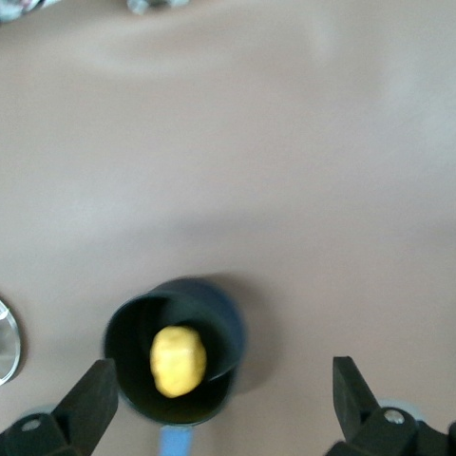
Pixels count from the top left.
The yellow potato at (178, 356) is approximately 6.9 centimetres in width.
